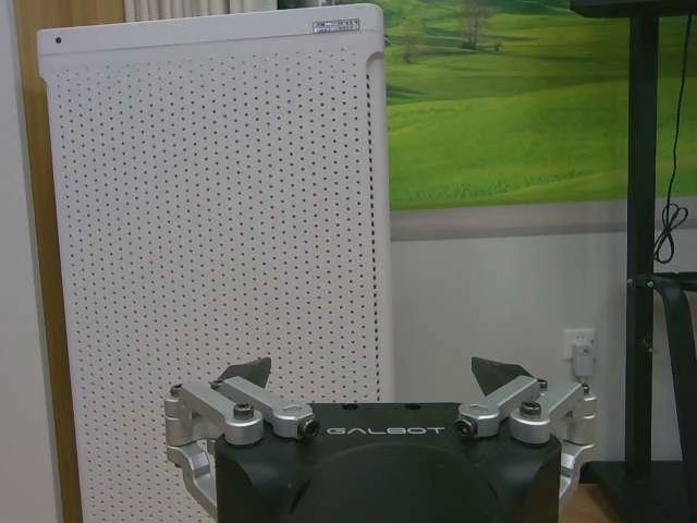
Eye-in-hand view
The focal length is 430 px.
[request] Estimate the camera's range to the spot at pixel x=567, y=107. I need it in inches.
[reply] 44.2
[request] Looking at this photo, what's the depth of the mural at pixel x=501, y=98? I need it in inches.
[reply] 44.8
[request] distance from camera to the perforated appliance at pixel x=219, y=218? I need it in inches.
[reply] 27.0
